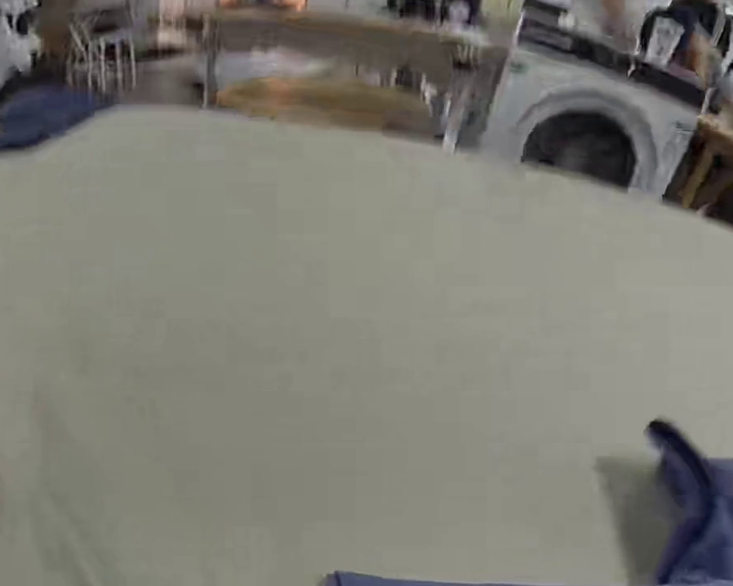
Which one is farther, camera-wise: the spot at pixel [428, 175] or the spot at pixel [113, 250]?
the spot at pixel [428, 175]

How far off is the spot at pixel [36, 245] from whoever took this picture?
approximately 377 mm

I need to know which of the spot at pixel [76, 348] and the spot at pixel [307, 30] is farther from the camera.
the spot at pixel [307, 30]

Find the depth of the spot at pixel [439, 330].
approximately 344 mm

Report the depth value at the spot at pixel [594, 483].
approximately 241 mm

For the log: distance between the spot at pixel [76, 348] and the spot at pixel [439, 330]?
approximately 260 mm

